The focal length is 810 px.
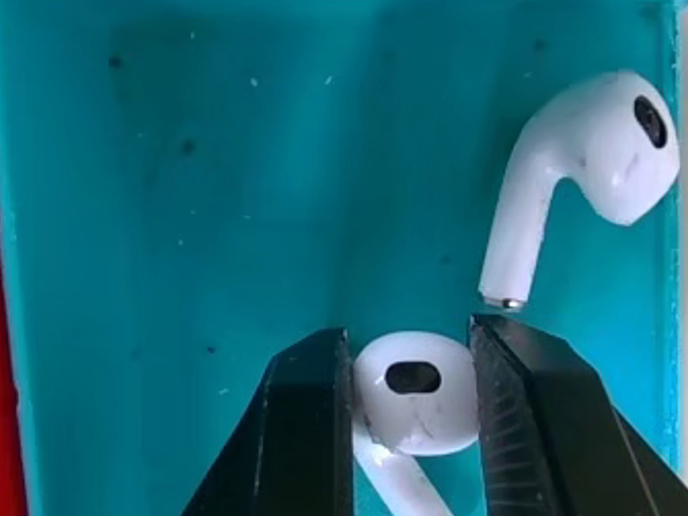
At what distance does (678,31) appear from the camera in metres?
0.110

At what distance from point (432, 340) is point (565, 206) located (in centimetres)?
3.1

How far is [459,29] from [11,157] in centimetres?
5.9

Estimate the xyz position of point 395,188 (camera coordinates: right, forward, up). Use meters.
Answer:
(0.007, 0.111, 0.010)

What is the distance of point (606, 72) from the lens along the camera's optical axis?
0.326 ft

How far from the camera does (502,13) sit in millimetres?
107

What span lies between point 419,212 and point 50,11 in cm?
5.2

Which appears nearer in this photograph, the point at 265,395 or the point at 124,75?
the point at 265,395

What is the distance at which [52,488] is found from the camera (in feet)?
0.288

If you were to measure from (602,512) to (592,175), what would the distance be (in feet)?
0.151

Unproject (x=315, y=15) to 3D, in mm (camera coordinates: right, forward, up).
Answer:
(-4, 107, 32)

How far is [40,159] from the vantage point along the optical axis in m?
0.086

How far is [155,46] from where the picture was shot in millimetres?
106

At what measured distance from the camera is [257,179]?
0.111 metres

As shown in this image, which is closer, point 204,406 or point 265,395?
point 265,395

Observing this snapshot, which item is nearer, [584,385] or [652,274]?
[584,385]

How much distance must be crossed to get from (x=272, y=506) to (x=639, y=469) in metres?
0.031

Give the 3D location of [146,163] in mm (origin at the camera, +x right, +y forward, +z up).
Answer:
(-27, 110, 13)

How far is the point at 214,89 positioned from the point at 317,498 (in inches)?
2.48

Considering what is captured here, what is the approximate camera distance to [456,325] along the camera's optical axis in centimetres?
11.2

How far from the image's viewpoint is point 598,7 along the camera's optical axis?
106 millimetres
